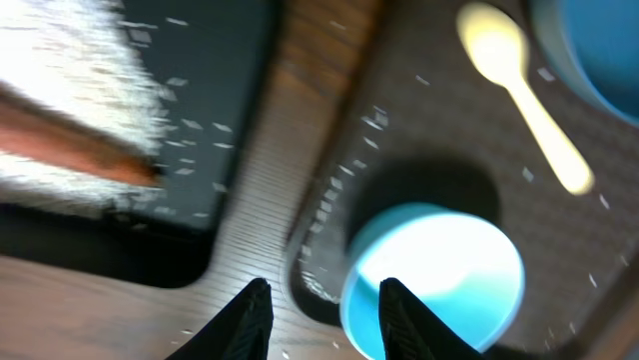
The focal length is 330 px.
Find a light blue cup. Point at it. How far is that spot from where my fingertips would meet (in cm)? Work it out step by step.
Where the fingertips would meet: pixel (318, 295), depth ≈ 9.5 cm
Light blue cup: pixel (433, 246), depth ≈ 24.8 cm
Ahead = object depth - fingertip depth = 24.8 - 9.5 = 15.3 cm
Right of the fingertips ≈ 8.7 cm
Down from the fingertips ≈ 1.7 cm
Distance = √(ahead² + right² + down²) = √(15.3² + 8.7² + 1.7²) = 17.7 cm
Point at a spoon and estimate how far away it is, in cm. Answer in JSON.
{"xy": [491, 35], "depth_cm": 20.3}
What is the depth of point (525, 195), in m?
0.246
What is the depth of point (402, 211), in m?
0.228
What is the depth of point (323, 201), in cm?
22.6
